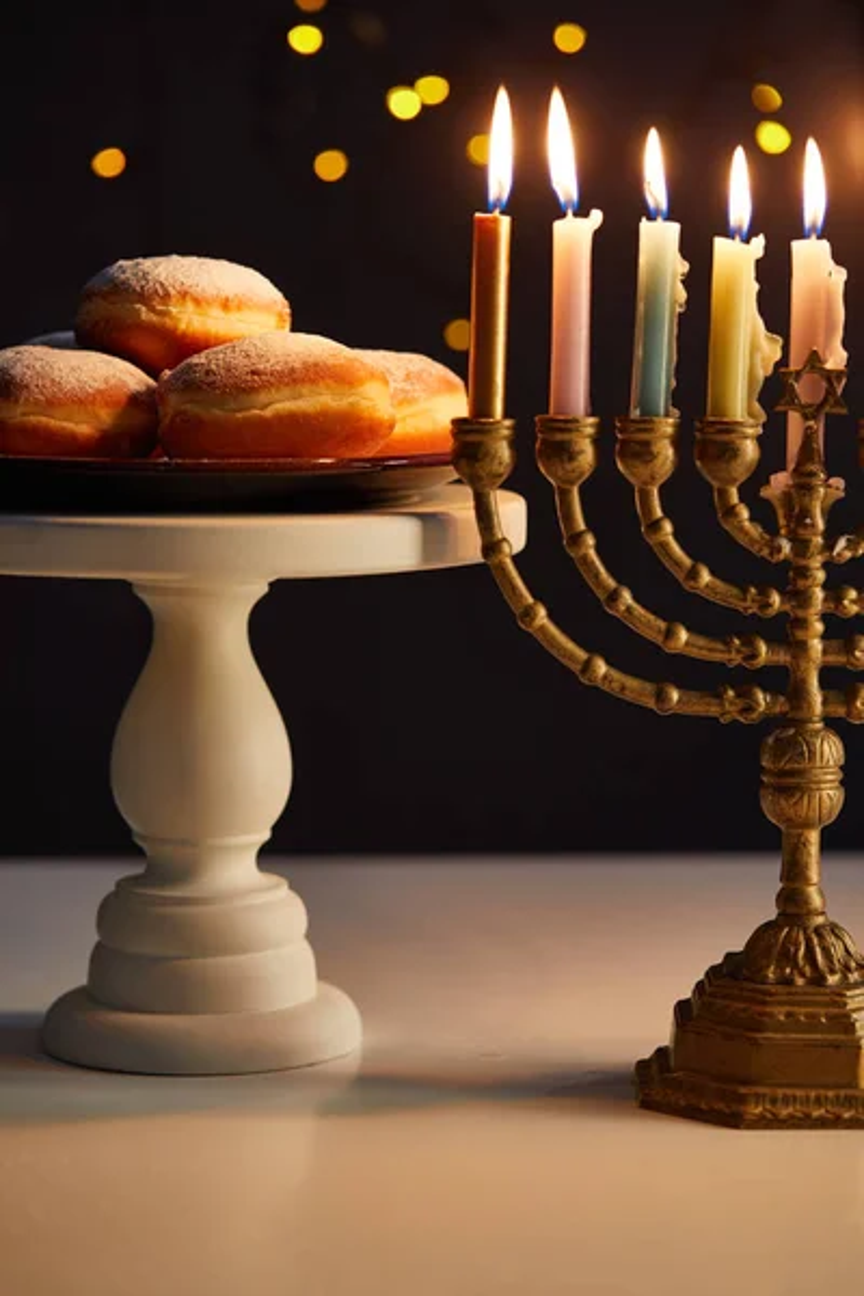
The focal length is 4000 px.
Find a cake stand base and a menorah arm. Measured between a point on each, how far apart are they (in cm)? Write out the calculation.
Cake stand base: at (201, 1037), depth ~ 145.6 cm
Menorah arm: at (590, 662), depth ~ 138.1 cm
Offset across the image ~ 19.5 cm
Depth offset = 145.6 - 138.1 = 7.5 cm
Distance = sqrt(offset across the image**2 + depth offset**2) = sqrt(19.5**2 + 7.5**2) = 20.9 cm
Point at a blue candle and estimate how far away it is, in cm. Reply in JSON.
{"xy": [657, 297], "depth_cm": 135.6}
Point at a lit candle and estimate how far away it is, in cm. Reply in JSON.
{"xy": [491, 277], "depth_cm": 136.7}
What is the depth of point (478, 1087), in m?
1.432
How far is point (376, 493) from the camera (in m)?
1.440
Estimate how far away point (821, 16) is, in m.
1.928
